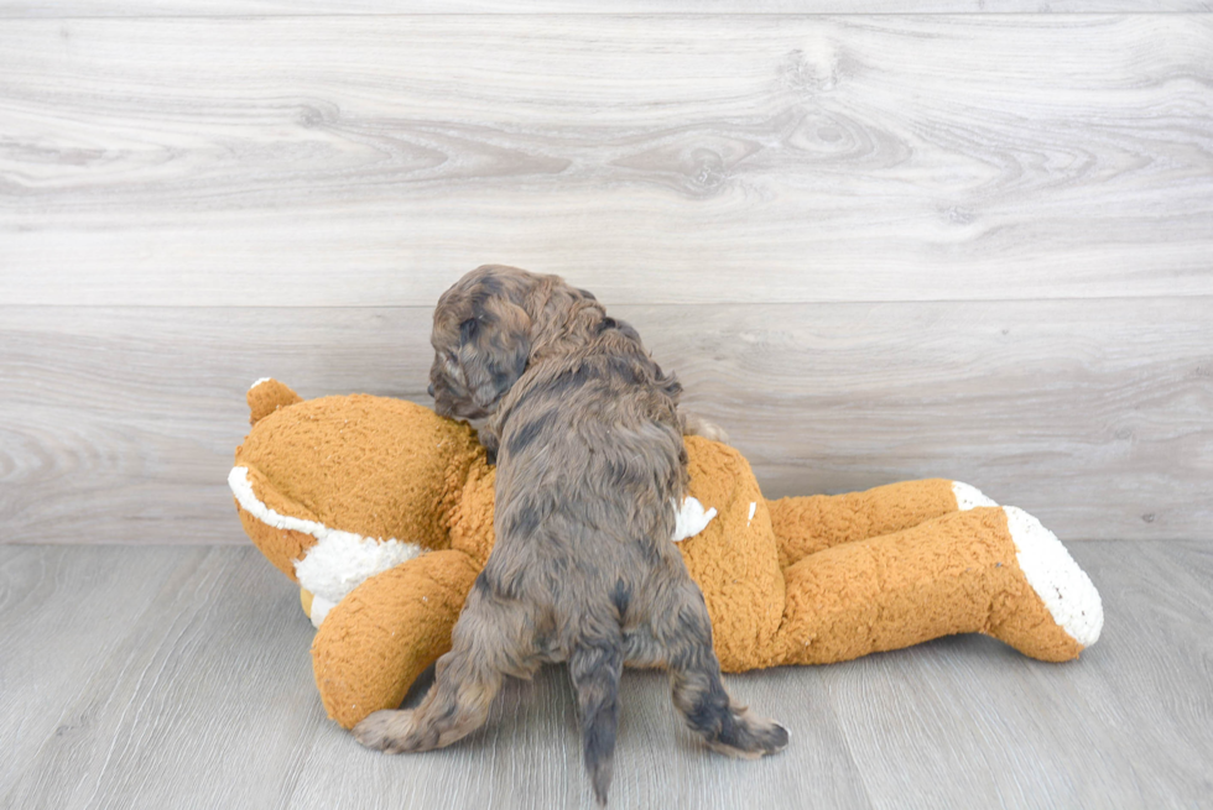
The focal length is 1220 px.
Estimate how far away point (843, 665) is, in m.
0.876
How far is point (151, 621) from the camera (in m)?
0.951
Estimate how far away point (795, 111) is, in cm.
97.2
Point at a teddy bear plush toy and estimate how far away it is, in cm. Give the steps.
Pixel: (742, 553)
Opposite edges: (240, 516), (1094, 590)
Span in the image = √((1094 − 240)² + (590 − 516)²) = 857 px
Physical span ≈ 60.0 cm
Distance from the camera = focal length × physical span / span in the image = 1220 × 60.0 / 857 = 85.4 cm
